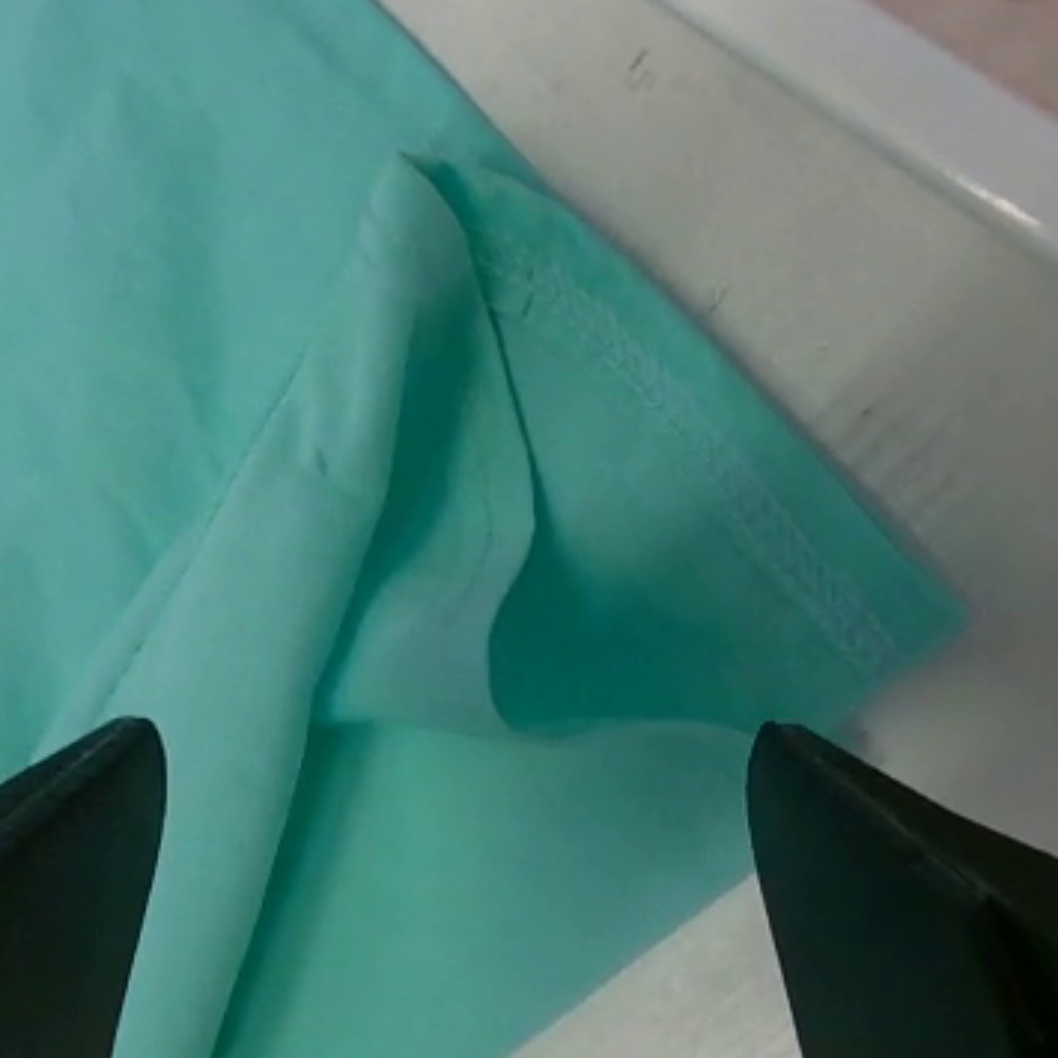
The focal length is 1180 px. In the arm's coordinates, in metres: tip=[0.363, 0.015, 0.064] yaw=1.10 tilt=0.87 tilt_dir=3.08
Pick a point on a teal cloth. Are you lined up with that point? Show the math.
Teal cloth: at (55, 335)
Spot straight below the gripper: (581, 665)
Error right in the picture ≈ -0.116 m
Error up in the picture ≈ 0.061 m
Picture right, in the arm's axes = (cos(yaw), sin(yaw)) = (cos(1.10), sin(1.10)) = (0.454, 0.891)
Picture up, in the arm's axes = (-sin(yaw), cos(yaw)) = (-0.891, 0.454)
Move = error right × picture right + error up × picture up = -0.116 × (0.454, 0.891) + 0.061 × (-0.891, 0.454) = (-0.107, -0.076) m
New position = tip + move = (0.363, 0.015) + (-0.107, -0.076) = (0.256, -0.061) m
Distance to move = √((-0.107)² + (-0.076)²) = 0.131 m
Lined up (within 0.02 m)? 0.131 ≥ 0.02, so no
